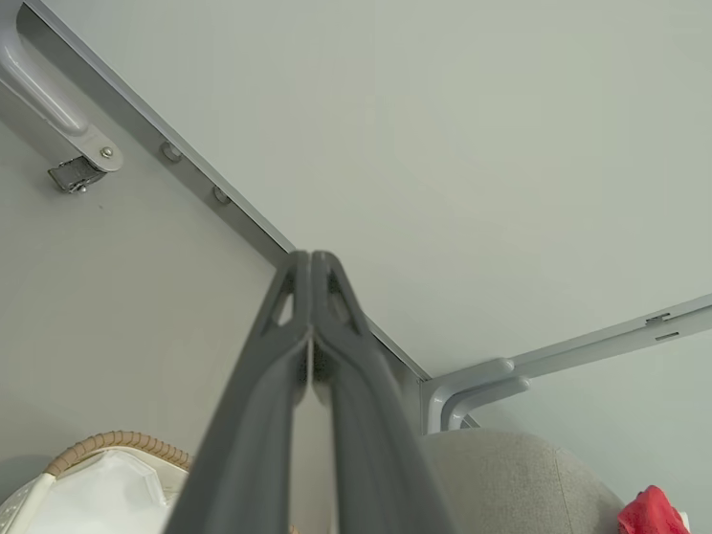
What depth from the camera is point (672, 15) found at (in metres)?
0.502

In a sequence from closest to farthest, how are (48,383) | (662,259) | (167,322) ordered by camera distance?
(48,383), (167,322), (662,259)

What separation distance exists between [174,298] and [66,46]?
39.5 cm

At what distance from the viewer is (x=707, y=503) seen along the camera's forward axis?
1.239m

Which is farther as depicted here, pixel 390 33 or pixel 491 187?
pixel 491 187

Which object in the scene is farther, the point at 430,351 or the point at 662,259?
the point at 430,351

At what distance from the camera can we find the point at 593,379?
944 mm

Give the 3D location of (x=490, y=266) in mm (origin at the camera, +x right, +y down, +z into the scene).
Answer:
(212, -3, 772)

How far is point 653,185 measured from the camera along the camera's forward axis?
25.59 inches

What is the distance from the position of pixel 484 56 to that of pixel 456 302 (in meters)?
0.419

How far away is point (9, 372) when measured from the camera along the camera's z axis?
1.399ft

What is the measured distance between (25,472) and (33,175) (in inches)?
13.37

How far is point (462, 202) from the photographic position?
69.0cm

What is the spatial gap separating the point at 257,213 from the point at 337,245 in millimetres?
140

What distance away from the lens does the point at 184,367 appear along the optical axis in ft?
1.967

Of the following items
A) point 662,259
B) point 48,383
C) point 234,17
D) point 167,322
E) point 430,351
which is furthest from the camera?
point 430,351

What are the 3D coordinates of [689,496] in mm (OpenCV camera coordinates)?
(803, 553, 1218)

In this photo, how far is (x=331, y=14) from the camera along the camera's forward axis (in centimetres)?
52.2

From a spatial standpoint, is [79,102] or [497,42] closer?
[497,42]

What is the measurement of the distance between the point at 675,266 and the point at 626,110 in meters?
0.288

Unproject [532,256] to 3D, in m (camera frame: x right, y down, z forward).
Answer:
(0.270, -0.017, 0.751)

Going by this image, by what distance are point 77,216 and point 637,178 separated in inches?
28.80

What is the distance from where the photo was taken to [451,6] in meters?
0.510
